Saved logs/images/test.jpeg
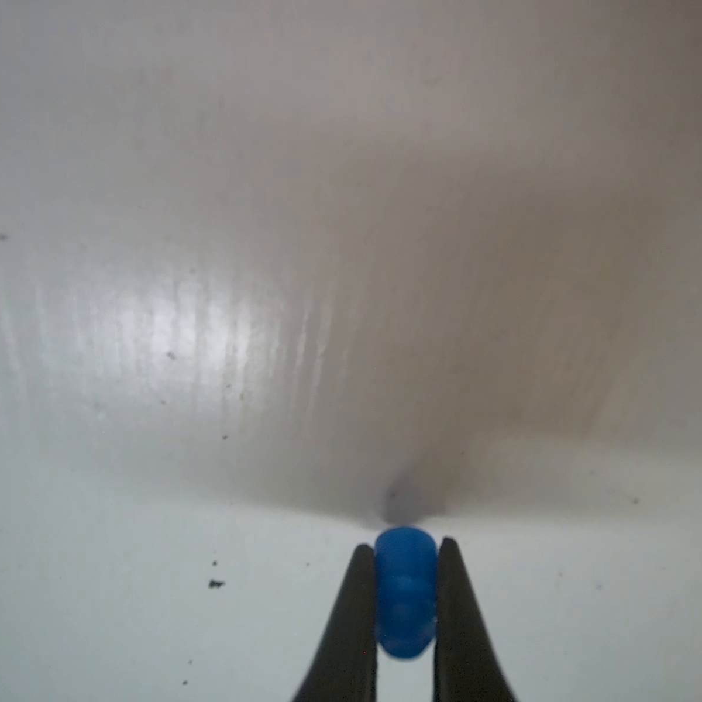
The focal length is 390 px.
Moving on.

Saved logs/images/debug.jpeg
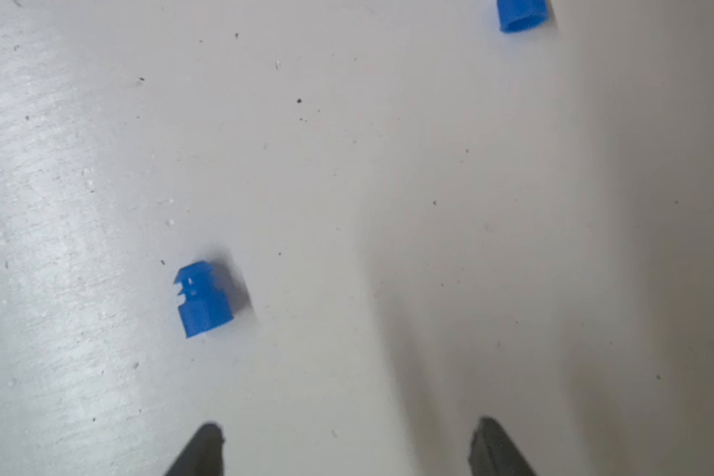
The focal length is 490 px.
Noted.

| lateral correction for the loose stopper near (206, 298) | left |
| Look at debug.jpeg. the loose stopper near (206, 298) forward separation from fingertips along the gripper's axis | 6 centimetres |
